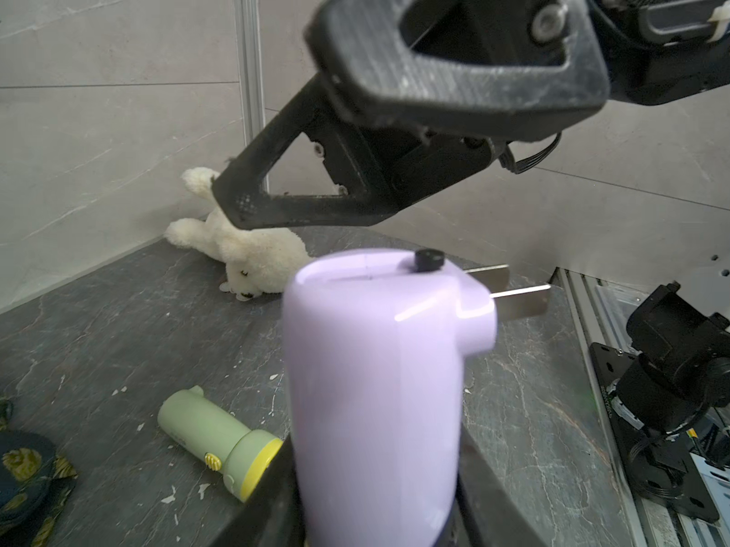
(1) How much deeper does point x=209, y=38 sit in the image than point x=114, y=266?
Solution: Around 9.4 cm.
(2) Which is nearer to the camera, would you say: point x=25, y=335 or point x=695, y=188?
Solution: Point x=25, y=335.
(3) Roughly how far is point x=700, y=163 from point x=25, y=335 in the actual scene?
Solution: Around 99.3 cm.
(4) Where along the depth axis is point x=681, y=184, counting from the camera?
Solution: Around 50.4 cm.
(5) Is point x=700, y=163 in front of point x=444, y=265, as seen from the camera?
Solution: No.
